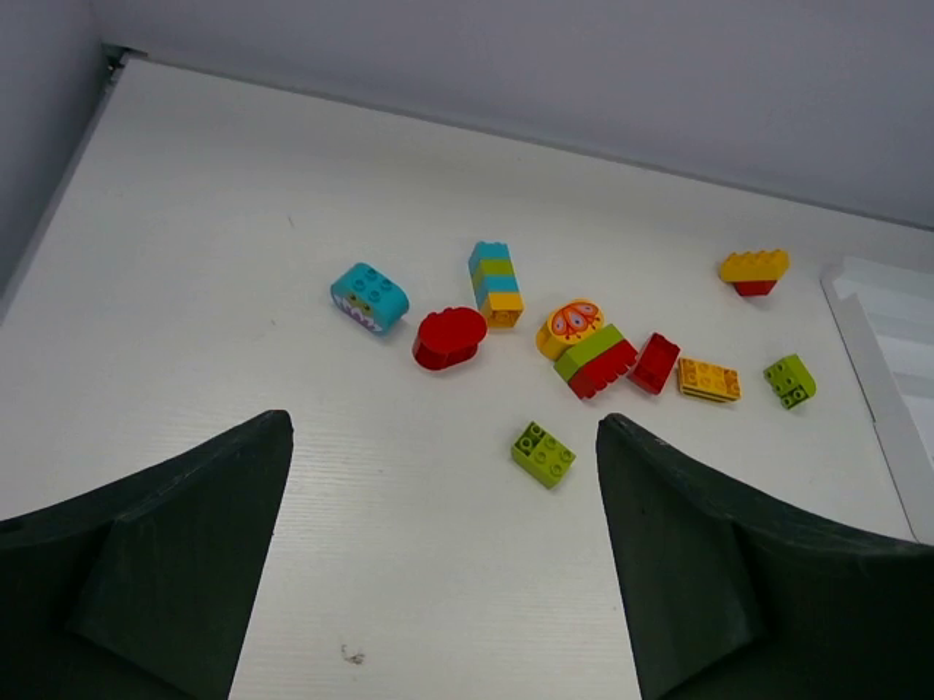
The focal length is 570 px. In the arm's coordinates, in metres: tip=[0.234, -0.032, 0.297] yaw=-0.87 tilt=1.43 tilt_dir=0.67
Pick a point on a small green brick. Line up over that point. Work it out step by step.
Small green brick: at (540, 452)
Where the gripper would land: (345, 596)
Error right in the picture ~ 0.140 m
Error up in the picture ~ 0.112 m
Picture right, in the arm's axes = (cos(yaw), sin(yaw)) = (cos(-0.87), sin(-0.87)) = (0.645, -0.764)
Picture up, in the arm's axes = (-sin(yaw), cos(yaw)) = (0.764, 0.645)
Move = error right * picture right + error up * picture up = 0.140 * (0.645, -0.764) + 0.112 * (0.764, 0.645) = (0.176, -0.035) m
New position = tip + move = (0.234, -0.032) + (0.176, -0.035) = (0.410, -0.067) m
Distance to move = sqrt(0.176**2 + (-0.035)**2) = 0.179 m
Lined up before the move (within 0.02 m)? 0.179 >= 0.02, so no
